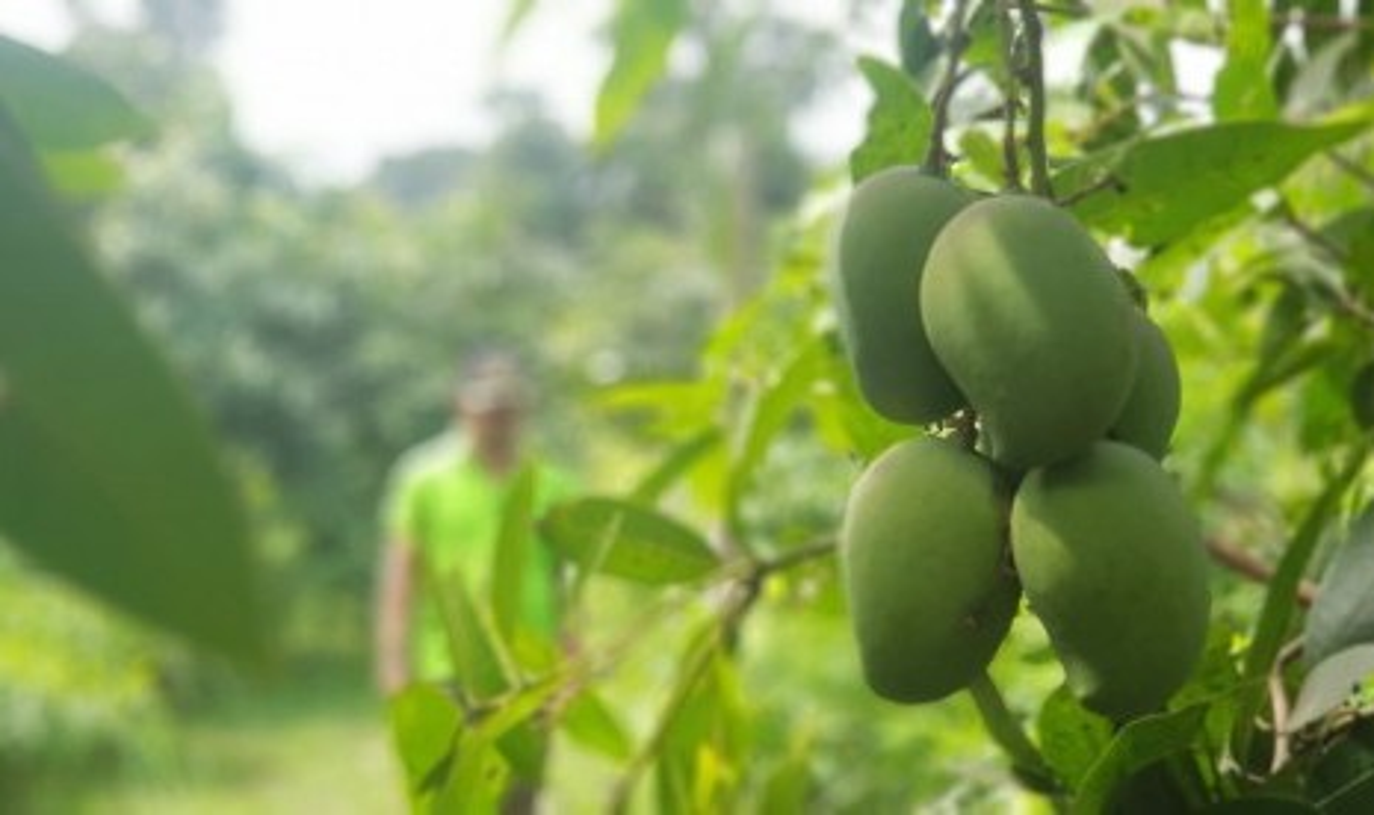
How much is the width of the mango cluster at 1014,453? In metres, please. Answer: I'd estimate 0.142m.
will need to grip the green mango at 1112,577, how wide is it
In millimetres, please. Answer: 76mm wide.
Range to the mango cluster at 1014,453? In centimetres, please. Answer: The depth is 108.6cm.
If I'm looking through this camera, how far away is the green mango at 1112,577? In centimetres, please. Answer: The green mango at 1112,577 sits about 106.3cm away.
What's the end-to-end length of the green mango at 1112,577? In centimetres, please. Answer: 10.9cm or so.
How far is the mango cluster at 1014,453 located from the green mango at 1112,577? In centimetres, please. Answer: They're about 6.7cm apart.
